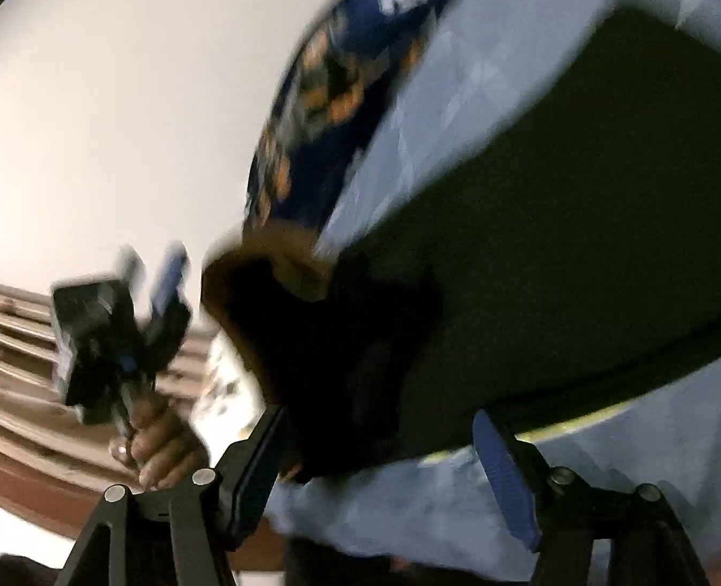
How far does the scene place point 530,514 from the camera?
2.29 inches

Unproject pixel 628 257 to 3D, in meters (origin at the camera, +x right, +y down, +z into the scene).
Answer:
(0.108, -0.017, 0.101)

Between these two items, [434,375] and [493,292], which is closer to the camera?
[493,292]

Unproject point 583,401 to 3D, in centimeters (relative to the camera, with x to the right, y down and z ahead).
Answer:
(9.2, 4.3, 10.8)

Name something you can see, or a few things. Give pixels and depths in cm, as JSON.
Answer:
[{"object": "pants", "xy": [596, 228], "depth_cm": 11.8}]

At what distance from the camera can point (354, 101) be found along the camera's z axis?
404 millimetres

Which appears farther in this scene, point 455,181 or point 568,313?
point 455,181

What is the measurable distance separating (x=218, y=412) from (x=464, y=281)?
2.989ft

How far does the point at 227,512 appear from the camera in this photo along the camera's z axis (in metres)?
0.063

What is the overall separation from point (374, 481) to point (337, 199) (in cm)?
43.5

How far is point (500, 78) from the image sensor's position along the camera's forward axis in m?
0.207

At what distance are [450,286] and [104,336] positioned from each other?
25.8 centimetres

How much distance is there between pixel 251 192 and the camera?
713 mm

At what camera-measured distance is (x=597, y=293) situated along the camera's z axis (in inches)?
4.44

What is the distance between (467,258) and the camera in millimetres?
203

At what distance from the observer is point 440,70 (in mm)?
304

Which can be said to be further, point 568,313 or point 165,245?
point 165,245

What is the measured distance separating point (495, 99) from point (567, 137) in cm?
9.6
